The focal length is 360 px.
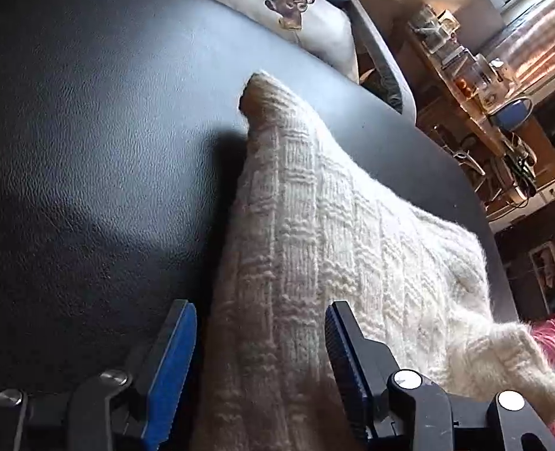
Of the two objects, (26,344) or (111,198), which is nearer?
(26,344)

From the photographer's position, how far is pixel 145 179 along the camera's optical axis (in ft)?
0.736

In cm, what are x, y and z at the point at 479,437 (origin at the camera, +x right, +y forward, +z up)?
(5.1, 6.9, -5.4)

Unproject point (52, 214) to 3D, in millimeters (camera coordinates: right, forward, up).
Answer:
(-125, 174, 5)

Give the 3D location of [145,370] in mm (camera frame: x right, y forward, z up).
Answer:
(-34, 83, -38)

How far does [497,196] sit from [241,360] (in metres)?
1.891

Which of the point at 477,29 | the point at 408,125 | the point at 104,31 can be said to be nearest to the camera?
the point at 104,31

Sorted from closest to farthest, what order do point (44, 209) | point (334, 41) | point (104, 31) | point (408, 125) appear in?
point (44, 209) → point (104, 31) → point (408, 125) → point (334, 41)

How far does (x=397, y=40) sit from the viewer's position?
1.296 metres

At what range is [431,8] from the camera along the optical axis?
3.831 feet

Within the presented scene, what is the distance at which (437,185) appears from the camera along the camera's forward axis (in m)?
0.567

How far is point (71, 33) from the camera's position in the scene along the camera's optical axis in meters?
0.233

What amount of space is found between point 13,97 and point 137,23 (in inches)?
6.20

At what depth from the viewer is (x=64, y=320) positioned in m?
0.155

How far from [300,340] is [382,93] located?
2.516ft

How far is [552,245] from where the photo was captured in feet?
6.944

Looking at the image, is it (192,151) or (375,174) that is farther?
(375,174)

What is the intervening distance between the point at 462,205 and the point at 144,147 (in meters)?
0.586

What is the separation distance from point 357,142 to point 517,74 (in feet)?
4.609

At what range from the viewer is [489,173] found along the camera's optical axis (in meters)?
1.609

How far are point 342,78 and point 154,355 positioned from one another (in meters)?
0.518

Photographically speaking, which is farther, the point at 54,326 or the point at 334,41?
the point at 334,41

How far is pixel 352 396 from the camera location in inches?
3.45
